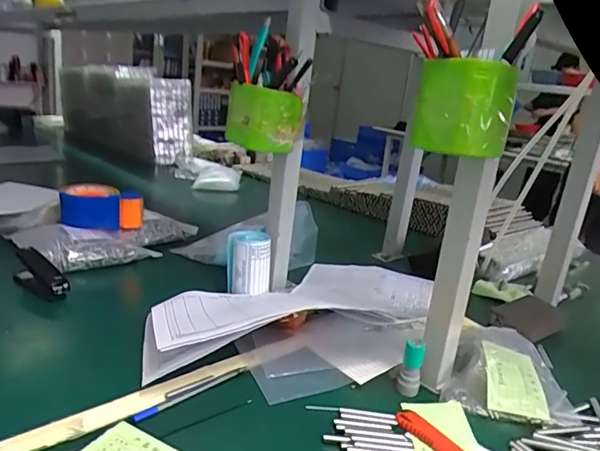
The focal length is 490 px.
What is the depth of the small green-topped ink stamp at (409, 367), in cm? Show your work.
Opposite edges: (415, 337), (405, 397)
Actual size ≈ 6.8 cm
Apparent size = √((415 − 405)² + (397 − 337)²) = 61 px
Depth = focal length × actual size ÷ apparent size = 490 × 6.8 ÷ 61 = 54.6 cm
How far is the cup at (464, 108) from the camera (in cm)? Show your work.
Opposite edges: (414, 108), (513, 108)
Actual size ≈ 9.2 cm
Apparent size = 513 − 414 = 99 px
Depth = focal length × actual size ÷ apparent size = 490 × 9.2 ÷ 99 = 45.5 cm
